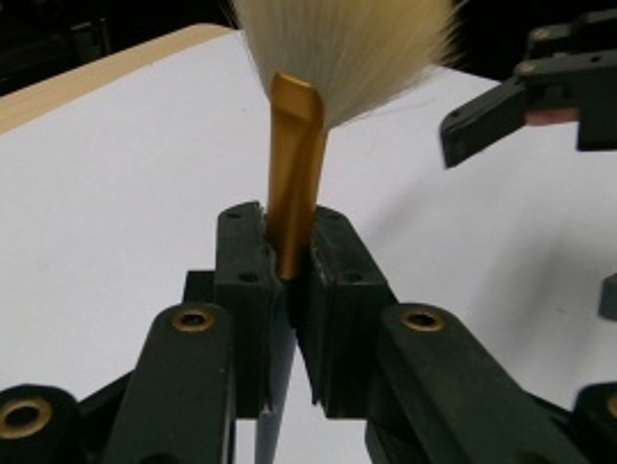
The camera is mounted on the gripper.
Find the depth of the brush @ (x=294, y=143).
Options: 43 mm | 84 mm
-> 84 mm
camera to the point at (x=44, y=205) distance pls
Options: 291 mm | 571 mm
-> 291 mm
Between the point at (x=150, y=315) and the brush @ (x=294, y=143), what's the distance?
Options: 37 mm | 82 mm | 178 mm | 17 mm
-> 178 mm
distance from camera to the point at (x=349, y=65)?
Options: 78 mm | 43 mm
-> 78 mm
